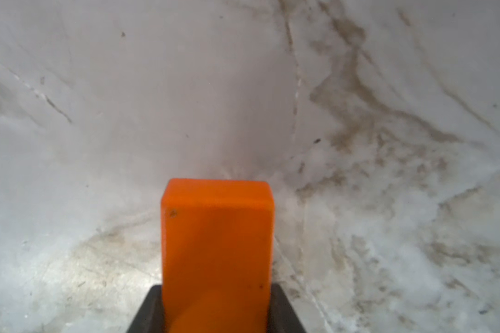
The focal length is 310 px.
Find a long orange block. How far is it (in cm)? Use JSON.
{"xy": [217, 215], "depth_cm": 7.8}
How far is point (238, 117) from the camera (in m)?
0.119
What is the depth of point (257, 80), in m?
0.117
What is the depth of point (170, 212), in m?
0.079
